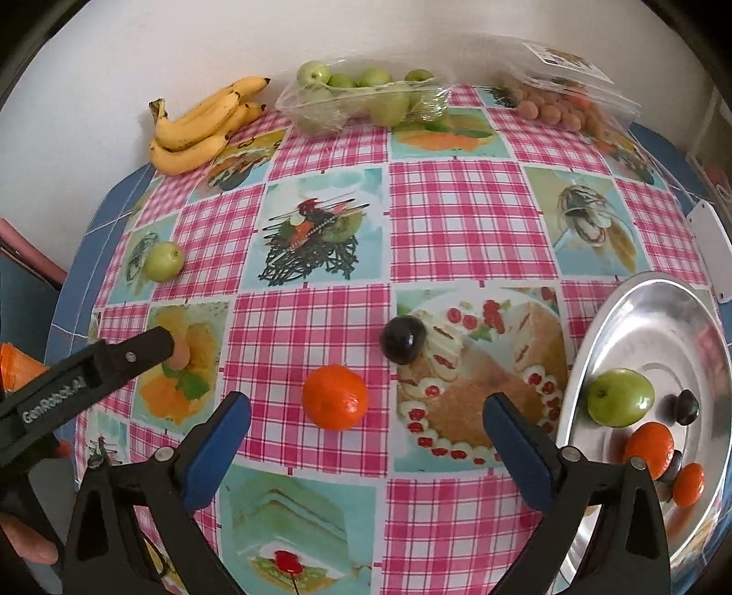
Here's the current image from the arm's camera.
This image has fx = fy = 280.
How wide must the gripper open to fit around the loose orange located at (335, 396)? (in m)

0.036 metres.

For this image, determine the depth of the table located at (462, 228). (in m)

0.191 metres.

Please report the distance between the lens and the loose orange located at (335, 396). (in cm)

13.7 centimetres.

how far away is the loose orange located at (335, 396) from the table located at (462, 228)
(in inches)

5.8 inches.

